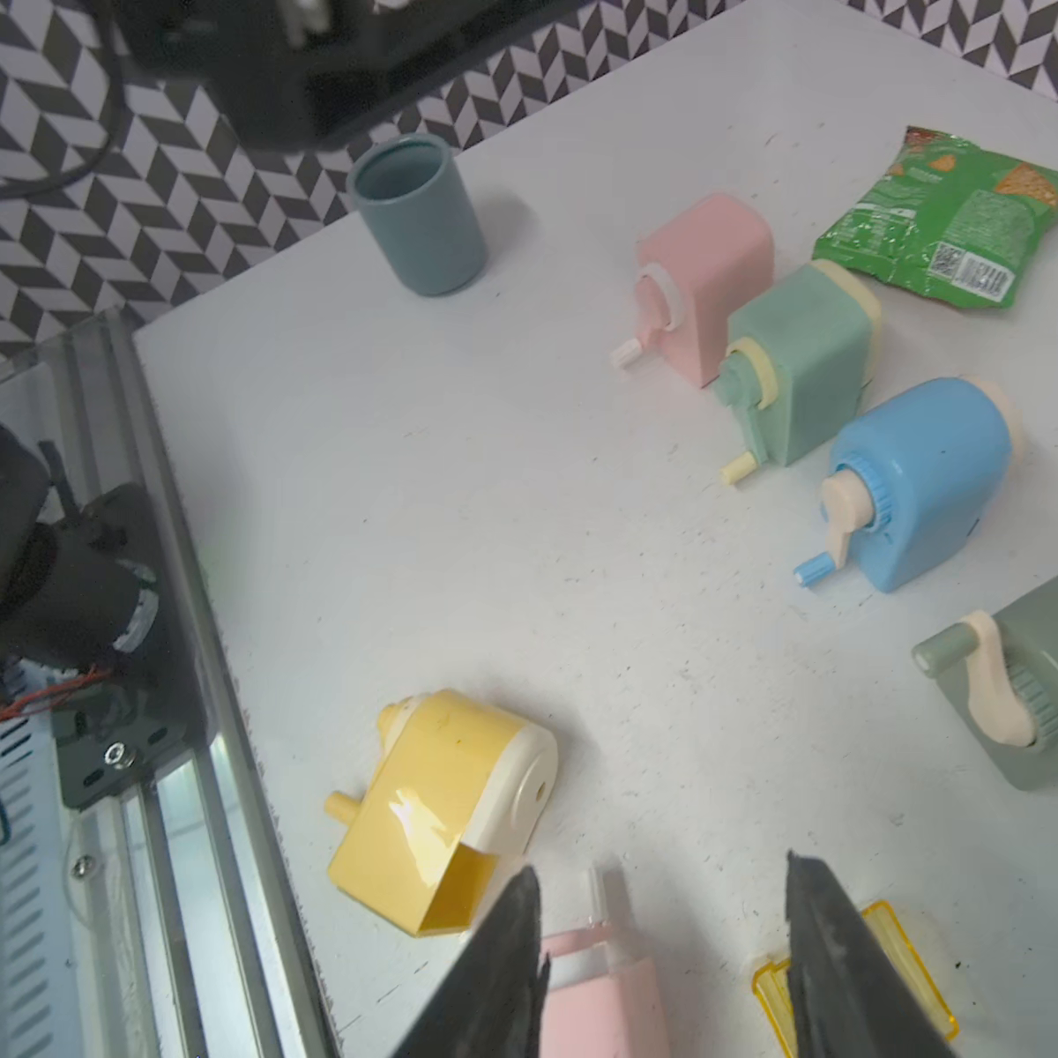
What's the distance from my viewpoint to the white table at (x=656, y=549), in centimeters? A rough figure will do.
33 centimeters
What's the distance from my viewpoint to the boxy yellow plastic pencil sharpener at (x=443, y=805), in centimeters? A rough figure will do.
24 centimeters
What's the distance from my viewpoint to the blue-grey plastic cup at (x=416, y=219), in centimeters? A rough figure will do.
41 centimeters
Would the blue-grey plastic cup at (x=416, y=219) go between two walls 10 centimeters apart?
Yes
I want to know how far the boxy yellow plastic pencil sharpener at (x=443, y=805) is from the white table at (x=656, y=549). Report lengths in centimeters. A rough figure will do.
16 centimeters
